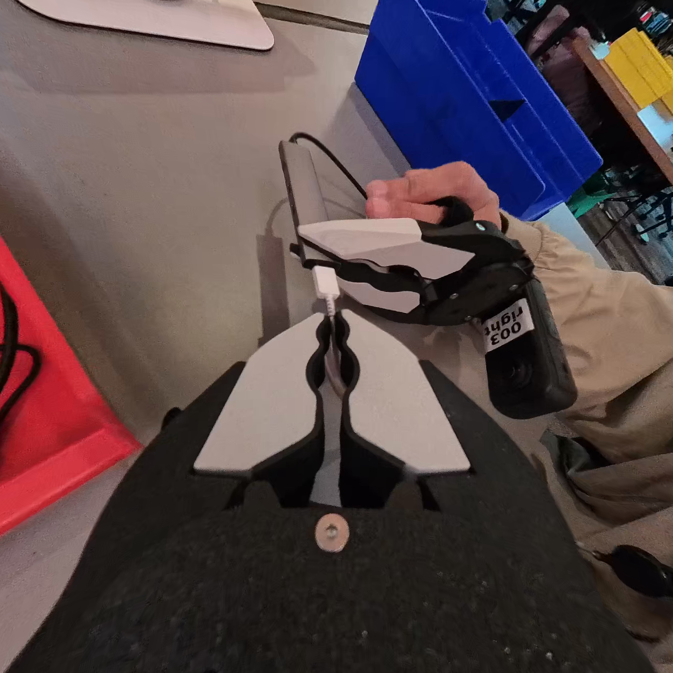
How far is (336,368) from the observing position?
8.65 inches

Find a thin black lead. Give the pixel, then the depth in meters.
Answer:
[338,164], 0.300 meters

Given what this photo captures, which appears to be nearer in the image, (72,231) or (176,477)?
(176,477)

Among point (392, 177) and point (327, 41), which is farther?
point (327, 41)

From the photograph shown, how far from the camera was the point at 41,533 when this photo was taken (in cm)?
13.5

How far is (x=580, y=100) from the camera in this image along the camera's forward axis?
52.44 inches

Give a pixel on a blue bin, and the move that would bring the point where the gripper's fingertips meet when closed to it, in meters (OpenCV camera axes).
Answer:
(455, 91), offset (0.121, -0.236, 0.141)

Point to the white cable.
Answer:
(330,349)

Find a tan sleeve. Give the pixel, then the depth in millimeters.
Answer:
(597, 327), 285 millimeters

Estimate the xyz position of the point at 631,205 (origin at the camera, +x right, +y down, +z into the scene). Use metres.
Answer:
(2.186, -0.969, 2.090)

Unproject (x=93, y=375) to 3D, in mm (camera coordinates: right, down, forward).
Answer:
(-140, 22, 162)

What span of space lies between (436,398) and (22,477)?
149mm

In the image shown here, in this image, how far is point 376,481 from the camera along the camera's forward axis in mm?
71

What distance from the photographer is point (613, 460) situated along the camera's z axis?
0.329 m

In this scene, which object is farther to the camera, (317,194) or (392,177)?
(392,177)

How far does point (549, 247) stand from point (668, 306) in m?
0.138

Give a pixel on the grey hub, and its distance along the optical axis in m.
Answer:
(304, 189), 0.175 m

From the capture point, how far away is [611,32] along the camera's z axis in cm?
130.2

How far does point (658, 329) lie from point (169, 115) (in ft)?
1.623

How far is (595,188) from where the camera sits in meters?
1.954

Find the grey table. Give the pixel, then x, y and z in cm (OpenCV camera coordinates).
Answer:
(145,182), at (-14.3, -11.6, 21.2)

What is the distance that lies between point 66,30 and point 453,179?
1.068 feet

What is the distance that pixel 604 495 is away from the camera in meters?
0.316
